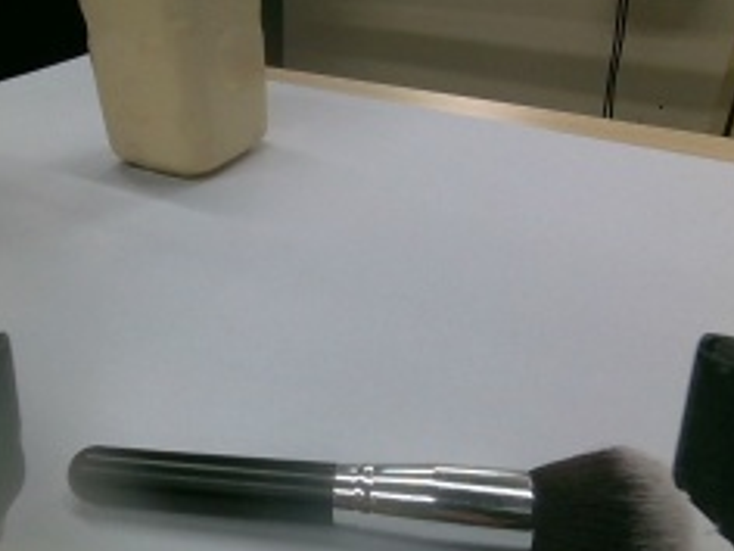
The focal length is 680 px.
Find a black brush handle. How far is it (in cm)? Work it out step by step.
Position in the image: (191, 484)
Edge pixels: (69, 474), (330, 493)
Size in pixels = sqrt((330 - 69)^2 + (493 - 474)^2) = 262 px
Real size: about 7.6 cm
Depth = focal length * real size / size in pixels = 680 * 7.6 / 262 = 19.7 cm
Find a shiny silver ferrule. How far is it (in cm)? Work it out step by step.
Position in the image: (461, 502)
Edge pixels: (333, 492), (531, 510)
Size in pixels = sqrt((531 - 333)^2 + (510 - 492)^2) = 199 px
Real size: about 5.0 cm
Depth = focal length * real size / size in pixels = 680 * 5.0 / 199 = 17.1 cm
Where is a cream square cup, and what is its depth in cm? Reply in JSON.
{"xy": [169, 7], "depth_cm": 33.9}
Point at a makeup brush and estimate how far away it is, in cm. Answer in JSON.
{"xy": [595, 508], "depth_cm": 16.1}
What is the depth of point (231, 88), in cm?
38.3
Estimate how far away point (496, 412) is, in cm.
22.1
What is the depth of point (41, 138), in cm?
47.6
